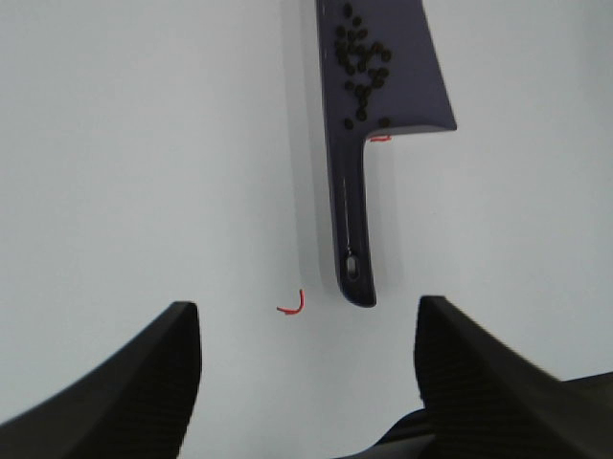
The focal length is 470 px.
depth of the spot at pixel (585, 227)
about 0.419 meters
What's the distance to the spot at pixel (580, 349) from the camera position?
about 0.409 meters
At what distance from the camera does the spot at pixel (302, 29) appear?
about 0.417 meters
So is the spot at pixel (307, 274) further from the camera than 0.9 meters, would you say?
no
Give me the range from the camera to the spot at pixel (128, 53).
about 0.408 meters
